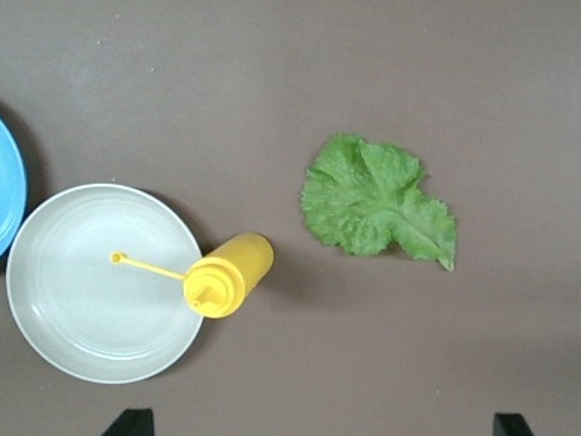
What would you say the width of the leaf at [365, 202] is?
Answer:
0.140 meters.
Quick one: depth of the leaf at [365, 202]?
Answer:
0.556 meters.
